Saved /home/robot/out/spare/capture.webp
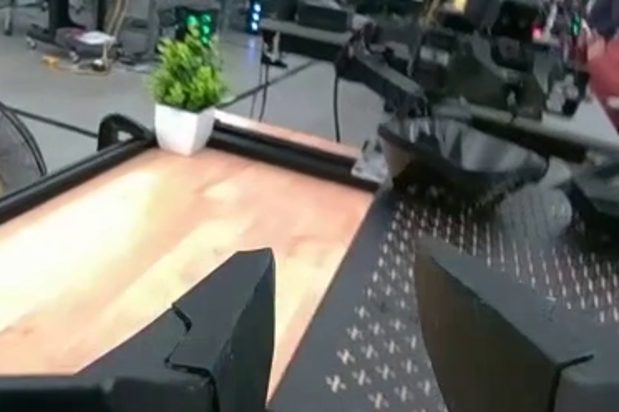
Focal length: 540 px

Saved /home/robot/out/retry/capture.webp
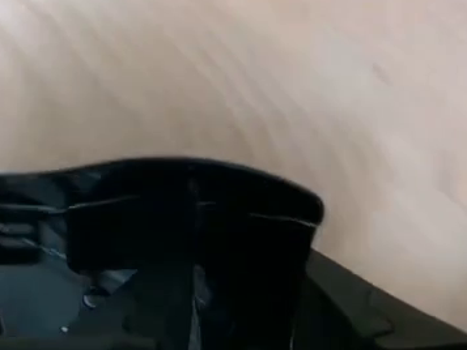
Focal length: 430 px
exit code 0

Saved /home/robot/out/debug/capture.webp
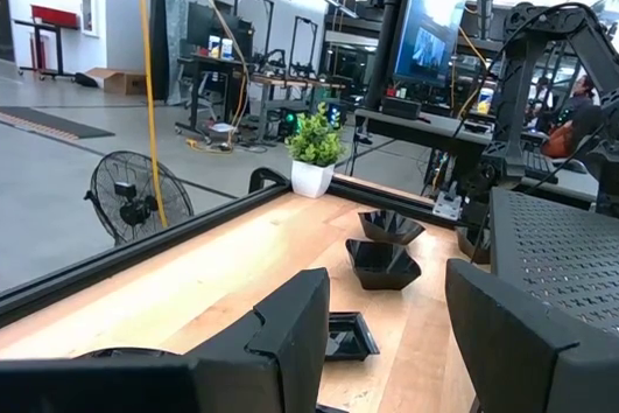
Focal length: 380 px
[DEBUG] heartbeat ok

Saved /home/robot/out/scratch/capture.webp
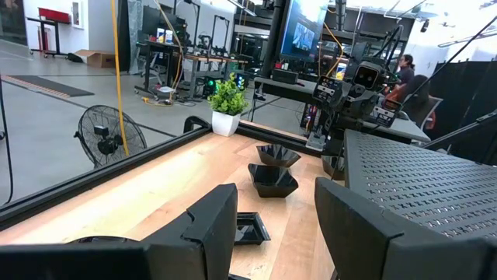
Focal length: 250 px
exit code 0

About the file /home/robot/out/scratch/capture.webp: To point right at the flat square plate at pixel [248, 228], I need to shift 0.6 inches to the left and 7.6 inches down.
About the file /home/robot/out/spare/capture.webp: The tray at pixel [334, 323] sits 9.1 inches from the camera.
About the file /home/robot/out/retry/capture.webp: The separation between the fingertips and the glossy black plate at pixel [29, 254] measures 2.0 inches.
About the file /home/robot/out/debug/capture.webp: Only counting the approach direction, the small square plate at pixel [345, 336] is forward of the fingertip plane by 8.4 inches.
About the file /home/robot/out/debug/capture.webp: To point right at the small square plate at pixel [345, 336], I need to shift 0.6 inches to the left and 7.6 inches down.
